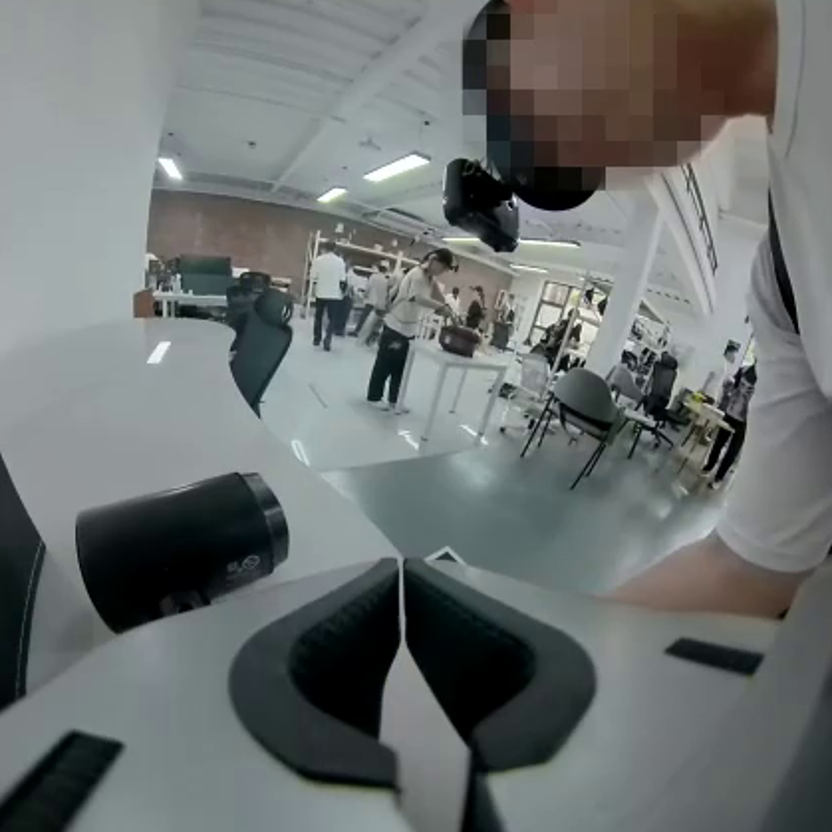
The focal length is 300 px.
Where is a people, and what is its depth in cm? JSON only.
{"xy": [417, 296], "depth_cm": 247.0}
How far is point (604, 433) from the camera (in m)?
1.637
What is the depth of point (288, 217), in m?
4.746
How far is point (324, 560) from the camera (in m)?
0.224
